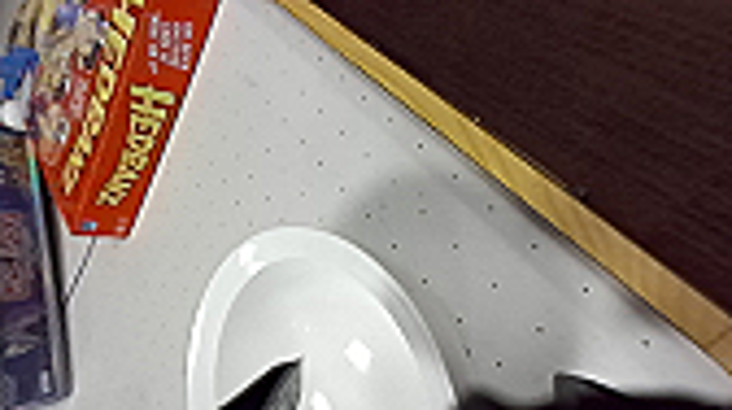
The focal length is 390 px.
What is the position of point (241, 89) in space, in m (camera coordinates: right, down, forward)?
(-0.092, -0.086, 0.293)

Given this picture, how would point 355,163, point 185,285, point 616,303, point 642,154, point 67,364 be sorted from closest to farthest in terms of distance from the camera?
point 616,303, point 355,163, point 185,285, point 67,364, point 642,154

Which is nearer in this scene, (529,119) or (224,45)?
(224,45)

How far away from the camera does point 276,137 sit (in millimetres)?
266

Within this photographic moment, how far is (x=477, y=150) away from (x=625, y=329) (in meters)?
0.09

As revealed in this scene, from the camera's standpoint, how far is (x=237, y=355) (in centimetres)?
21.0

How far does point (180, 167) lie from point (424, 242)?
0.813 ft

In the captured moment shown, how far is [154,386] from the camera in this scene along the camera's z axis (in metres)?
0.35

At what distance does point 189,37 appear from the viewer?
32.1 centimetres

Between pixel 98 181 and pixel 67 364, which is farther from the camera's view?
pixel 67 364

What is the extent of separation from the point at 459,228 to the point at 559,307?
5.2cm

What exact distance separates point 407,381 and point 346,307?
4.7 cm

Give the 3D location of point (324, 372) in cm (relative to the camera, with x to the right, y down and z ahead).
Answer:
(-2.2, 9.2, 21.5)

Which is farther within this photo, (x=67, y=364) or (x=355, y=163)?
(x=67, y=364)

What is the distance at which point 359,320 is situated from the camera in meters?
0.20

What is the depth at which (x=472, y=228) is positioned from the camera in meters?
0.18

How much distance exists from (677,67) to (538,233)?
78.4cm

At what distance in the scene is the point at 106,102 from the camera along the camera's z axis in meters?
0.33

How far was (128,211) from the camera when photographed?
38.2 cm

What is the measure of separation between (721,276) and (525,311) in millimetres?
779

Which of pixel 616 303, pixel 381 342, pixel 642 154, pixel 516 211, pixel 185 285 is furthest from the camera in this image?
pixel 642 154

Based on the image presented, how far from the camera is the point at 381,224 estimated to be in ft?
0.69

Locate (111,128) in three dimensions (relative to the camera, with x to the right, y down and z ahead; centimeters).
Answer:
(-21.5, -6.5, 33.3)
